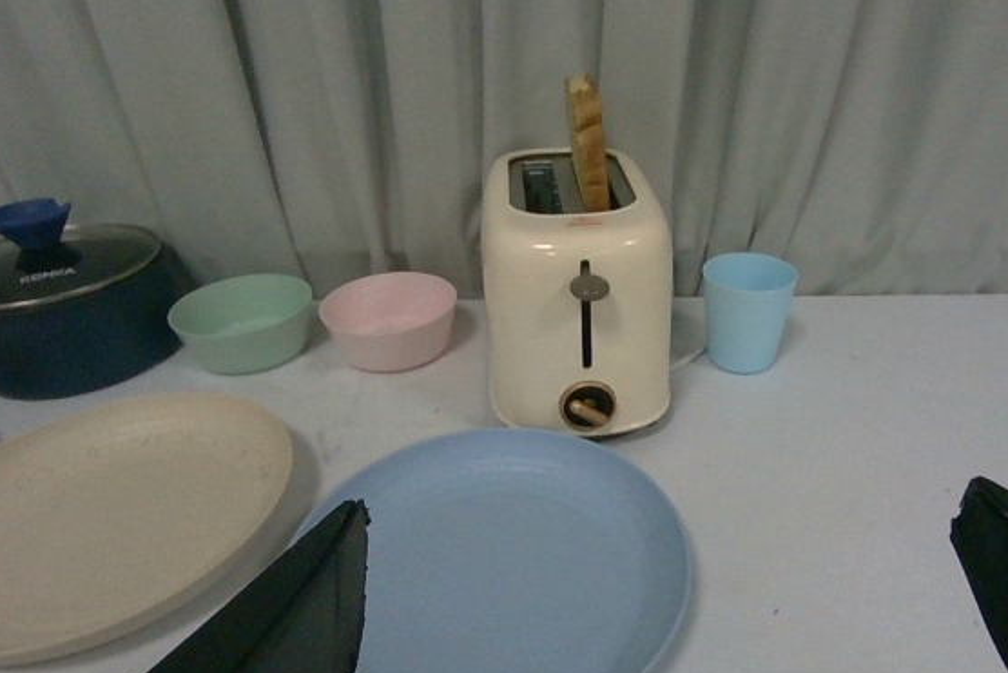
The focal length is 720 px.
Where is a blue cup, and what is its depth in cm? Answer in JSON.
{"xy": [756, 323], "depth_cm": 58.8}
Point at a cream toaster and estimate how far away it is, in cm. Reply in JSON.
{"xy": [579, 280], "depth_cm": 45.4}
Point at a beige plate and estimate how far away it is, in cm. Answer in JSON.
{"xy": [127, 501], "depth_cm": 48.5}
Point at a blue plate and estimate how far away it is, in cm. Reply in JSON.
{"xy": [530, 568], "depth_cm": 42.7}
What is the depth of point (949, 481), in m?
0.500
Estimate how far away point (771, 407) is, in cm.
57.7
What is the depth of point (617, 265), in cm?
46.5
